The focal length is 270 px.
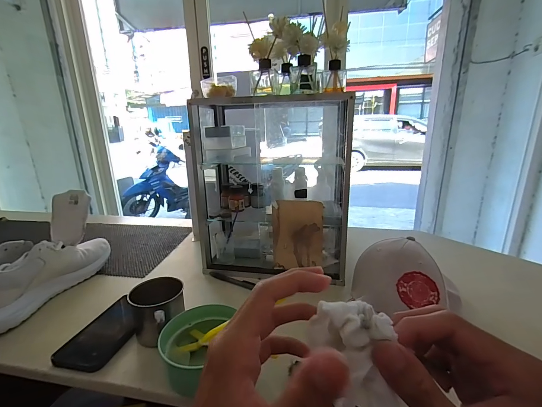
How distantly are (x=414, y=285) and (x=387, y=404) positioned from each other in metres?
0.28

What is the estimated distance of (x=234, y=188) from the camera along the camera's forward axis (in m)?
0.62

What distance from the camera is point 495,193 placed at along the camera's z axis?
1641 millimetres

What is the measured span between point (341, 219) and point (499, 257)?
40.7 cm

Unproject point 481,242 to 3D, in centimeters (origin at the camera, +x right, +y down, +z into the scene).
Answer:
(135.9, 25.2, 175.0)

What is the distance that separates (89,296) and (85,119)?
5.287 ft

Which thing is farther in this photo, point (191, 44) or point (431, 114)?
point (431, 114)

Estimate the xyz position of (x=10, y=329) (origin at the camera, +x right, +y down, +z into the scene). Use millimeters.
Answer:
(-418, 202, 435)

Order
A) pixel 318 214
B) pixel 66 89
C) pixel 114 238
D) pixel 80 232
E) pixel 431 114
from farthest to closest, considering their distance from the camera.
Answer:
pixel 66 89
pixel 431 114
pixel 114 238
pixel 80 232
pixel 318 214

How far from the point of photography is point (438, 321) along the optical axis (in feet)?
0.55

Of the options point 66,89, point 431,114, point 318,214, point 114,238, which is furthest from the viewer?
point 66,89

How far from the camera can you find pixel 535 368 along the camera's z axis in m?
0.15

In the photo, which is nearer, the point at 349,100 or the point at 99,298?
the point at 349,100

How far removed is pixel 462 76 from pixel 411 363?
1.99 meters

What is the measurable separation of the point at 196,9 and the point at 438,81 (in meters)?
1.51

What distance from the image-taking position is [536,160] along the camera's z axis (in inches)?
52.13

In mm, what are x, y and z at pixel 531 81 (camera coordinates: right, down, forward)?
(1299, -607, 1348)

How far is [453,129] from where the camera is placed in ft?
5.59

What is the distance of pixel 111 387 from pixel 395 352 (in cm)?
35.7

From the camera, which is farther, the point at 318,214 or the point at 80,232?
the point at 80,232

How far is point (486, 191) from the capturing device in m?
1.74

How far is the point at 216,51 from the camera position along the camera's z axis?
1.54 metres

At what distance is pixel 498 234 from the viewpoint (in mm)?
1571
